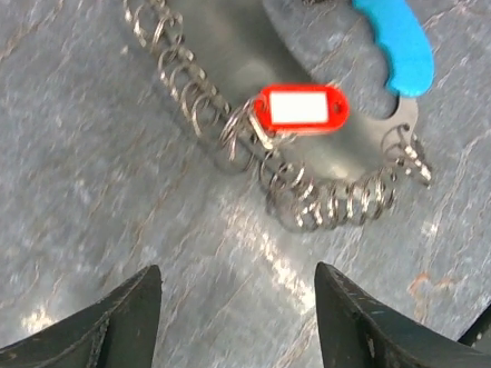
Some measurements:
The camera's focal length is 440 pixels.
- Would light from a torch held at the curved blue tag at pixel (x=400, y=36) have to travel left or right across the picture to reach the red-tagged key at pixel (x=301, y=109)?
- left
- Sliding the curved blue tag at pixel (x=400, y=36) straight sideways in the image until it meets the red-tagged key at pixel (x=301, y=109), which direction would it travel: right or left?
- left
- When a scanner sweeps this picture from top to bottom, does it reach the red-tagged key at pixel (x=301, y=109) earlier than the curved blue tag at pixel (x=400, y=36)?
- no
